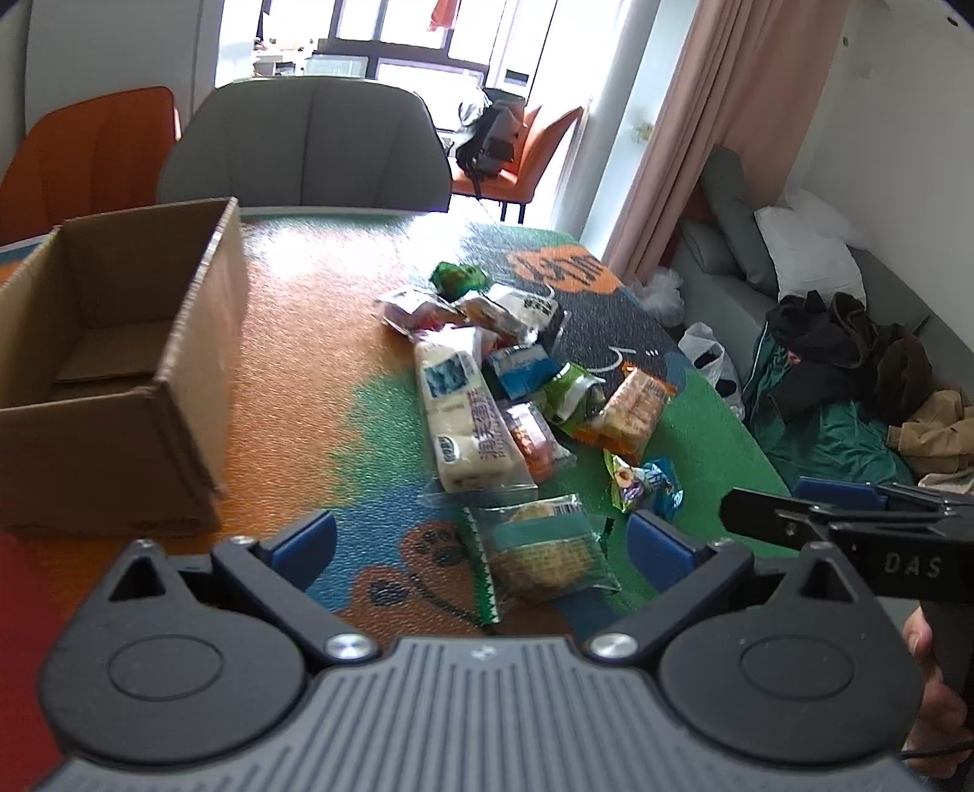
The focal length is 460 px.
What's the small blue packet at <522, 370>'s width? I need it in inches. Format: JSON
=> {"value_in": 1.6}
